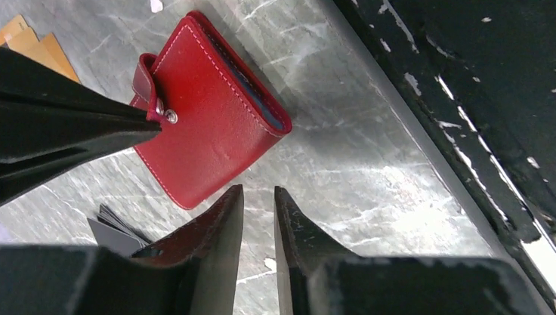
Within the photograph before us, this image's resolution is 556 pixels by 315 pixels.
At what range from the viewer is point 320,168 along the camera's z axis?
168mm

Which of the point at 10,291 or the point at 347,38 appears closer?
the point at 10,291

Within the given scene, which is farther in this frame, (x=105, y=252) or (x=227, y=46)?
(x=227, y=46)

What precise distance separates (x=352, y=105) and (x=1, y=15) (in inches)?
12.02

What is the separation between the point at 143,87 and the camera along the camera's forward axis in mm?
177

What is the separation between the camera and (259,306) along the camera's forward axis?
255mm

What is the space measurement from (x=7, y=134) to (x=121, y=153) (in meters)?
0.152

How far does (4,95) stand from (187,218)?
0.154 metres

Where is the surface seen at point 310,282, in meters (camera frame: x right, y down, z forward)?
(0.004, 0.016, 0.043)

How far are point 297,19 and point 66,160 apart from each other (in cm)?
13.0

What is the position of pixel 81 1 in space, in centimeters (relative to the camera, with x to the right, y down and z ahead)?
(-12.7, -10.1, 20.5)

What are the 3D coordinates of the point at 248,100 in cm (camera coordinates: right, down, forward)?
(-1.3, -2.6, 14.8)

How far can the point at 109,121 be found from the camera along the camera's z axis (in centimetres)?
15.0

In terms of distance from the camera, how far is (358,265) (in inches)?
1.30

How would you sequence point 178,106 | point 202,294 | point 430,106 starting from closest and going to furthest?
point 202,294 < point 430,106 < point 178,106

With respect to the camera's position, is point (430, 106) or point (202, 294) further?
point (430, 106)

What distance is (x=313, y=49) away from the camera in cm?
14.2

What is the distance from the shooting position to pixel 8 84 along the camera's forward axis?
12.1 cm

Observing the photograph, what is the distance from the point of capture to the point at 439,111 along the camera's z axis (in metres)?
0.126

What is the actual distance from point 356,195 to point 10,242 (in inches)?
27.16

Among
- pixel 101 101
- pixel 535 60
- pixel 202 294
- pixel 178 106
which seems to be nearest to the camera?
pixel 202 294

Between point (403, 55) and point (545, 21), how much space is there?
0.137ft

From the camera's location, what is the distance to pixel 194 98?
6.55 inches
